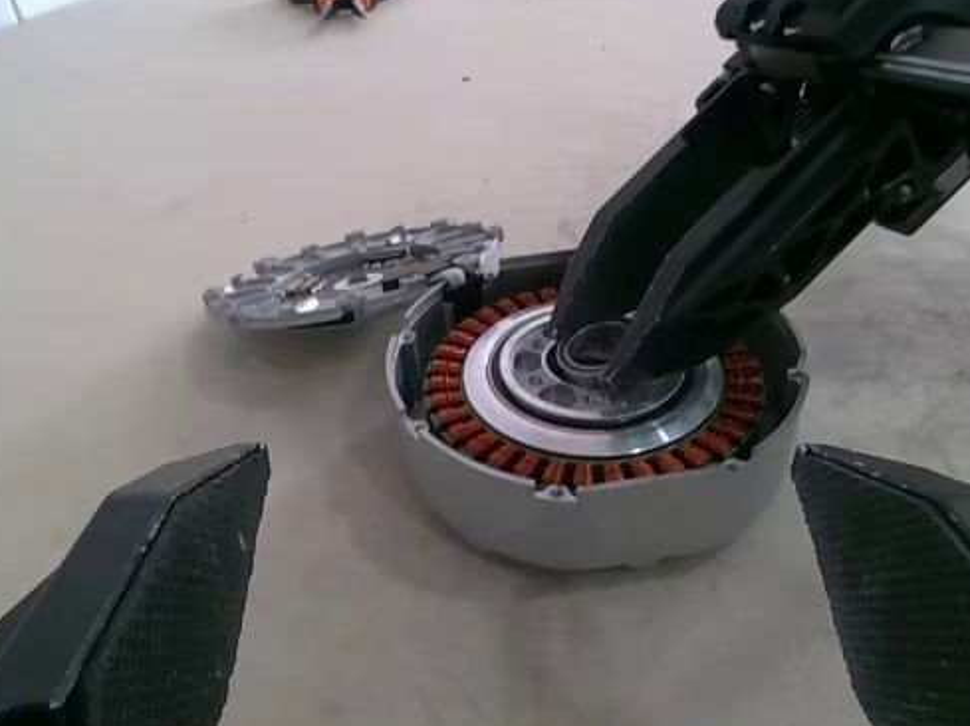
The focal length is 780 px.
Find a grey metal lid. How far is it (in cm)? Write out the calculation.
Pixel: (340, 282)
Opposite edges: (221, 317), (503, 235)
Apparent span = sqrt((503 - 221)^2 + (317 - 235)^2) = 294 px
Actual span: about 8.6 cm
Depth = focal length * actual span / apparent span = 780 * 8.6 / 294 = 22.8 cm
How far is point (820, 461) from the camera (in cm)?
9.7
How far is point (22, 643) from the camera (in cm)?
6.0
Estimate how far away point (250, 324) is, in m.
0.221
